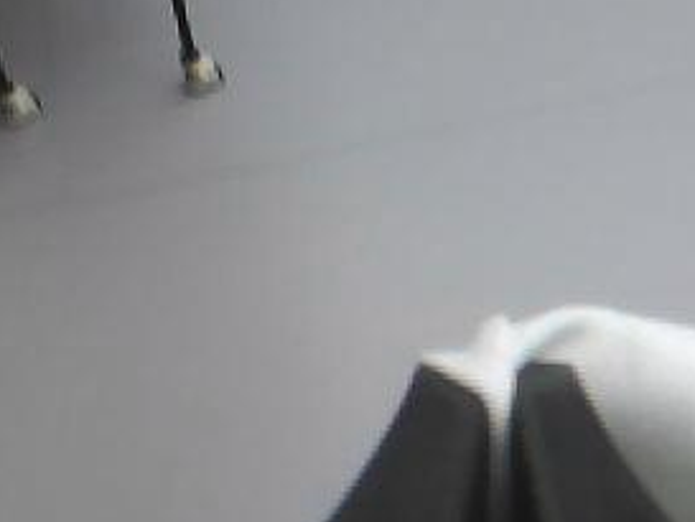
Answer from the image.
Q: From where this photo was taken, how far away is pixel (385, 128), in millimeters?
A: 1483
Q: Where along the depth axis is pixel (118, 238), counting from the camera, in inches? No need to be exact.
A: 55
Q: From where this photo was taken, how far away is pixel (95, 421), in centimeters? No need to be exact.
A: 120
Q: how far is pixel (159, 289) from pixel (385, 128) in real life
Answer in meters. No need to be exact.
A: 0.33
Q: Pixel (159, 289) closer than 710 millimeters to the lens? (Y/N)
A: N
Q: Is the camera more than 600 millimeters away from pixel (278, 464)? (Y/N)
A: Y
